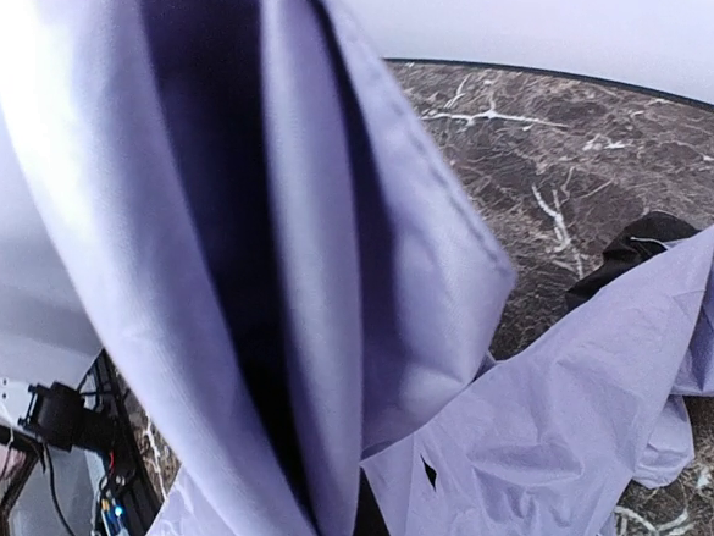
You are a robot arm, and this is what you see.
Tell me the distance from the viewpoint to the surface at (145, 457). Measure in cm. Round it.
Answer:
Around 47 cm.
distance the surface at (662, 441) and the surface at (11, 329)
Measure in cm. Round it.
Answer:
Looks like 87 cm.
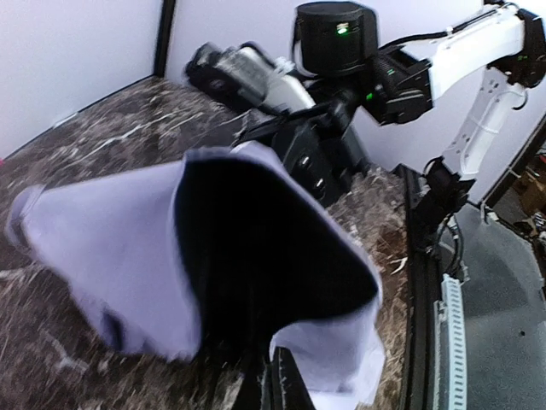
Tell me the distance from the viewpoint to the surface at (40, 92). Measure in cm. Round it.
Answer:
Around 42 cm.
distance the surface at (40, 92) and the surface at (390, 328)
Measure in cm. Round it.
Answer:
Looks like 72 cm.
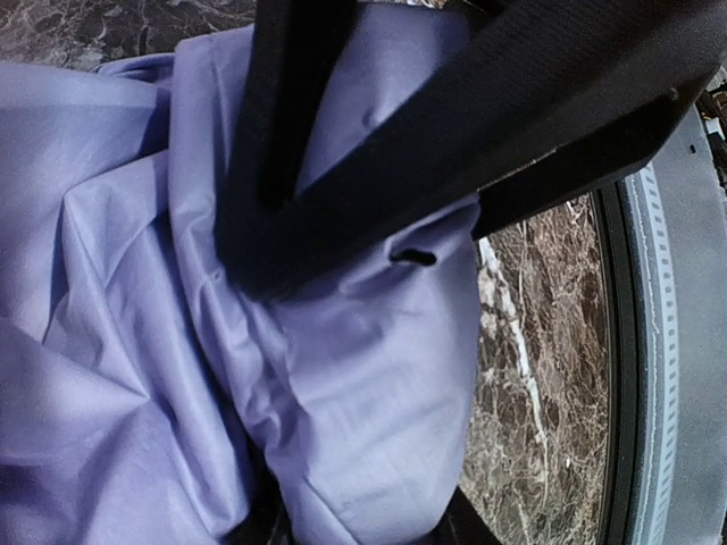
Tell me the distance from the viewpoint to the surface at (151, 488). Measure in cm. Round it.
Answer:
Around 6 cm.
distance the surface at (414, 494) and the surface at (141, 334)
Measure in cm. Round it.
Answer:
Looks like 6 cm.
